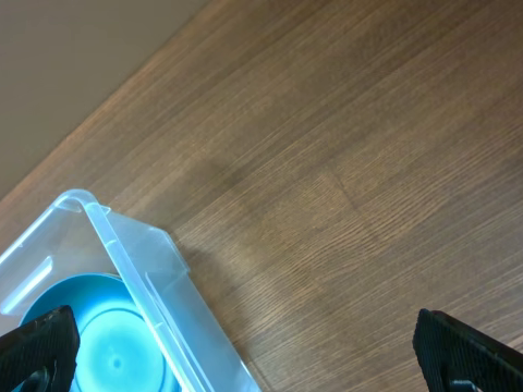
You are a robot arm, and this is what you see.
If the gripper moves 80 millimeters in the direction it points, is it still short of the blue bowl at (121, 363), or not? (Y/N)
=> Y
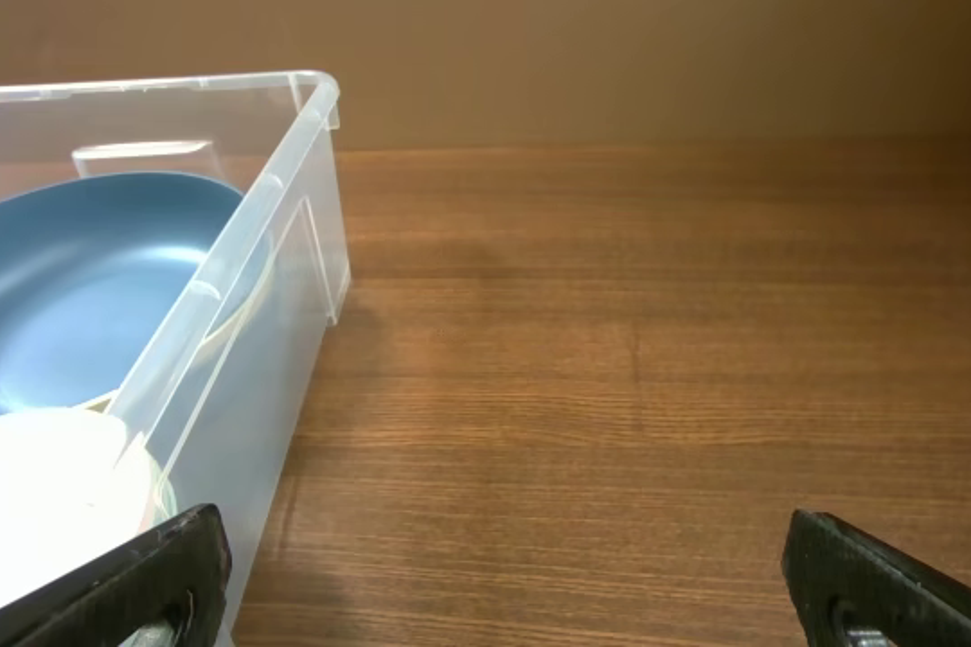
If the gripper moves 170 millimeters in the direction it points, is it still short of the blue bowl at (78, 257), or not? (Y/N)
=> Y
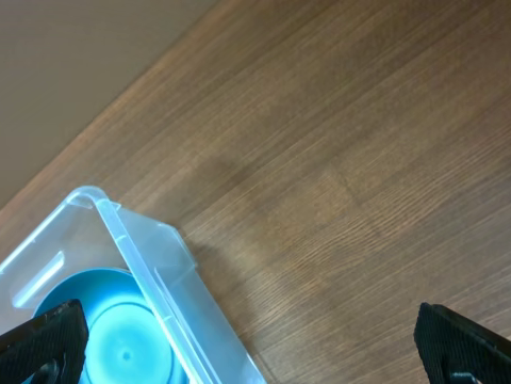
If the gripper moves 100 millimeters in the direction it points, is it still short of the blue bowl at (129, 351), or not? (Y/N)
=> Y
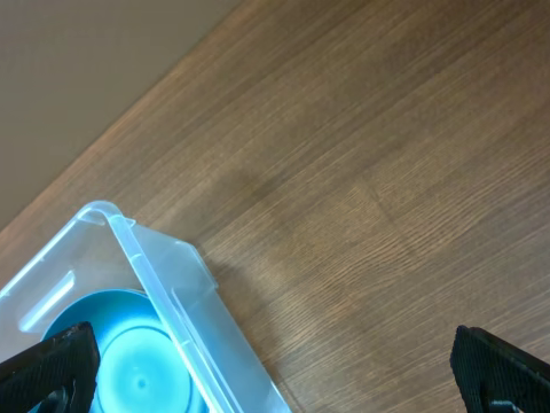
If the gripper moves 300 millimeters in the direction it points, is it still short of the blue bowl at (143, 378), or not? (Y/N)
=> N
